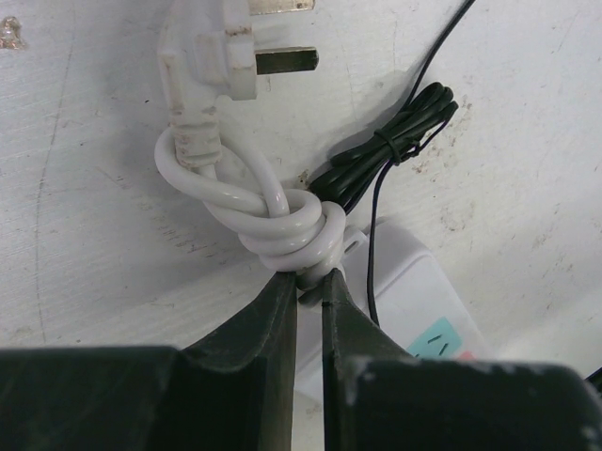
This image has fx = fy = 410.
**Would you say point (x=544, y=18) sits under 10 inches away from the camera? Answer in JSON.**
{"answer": true}

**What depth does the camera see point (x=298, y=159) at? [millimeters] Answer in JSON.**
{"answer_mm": 150}

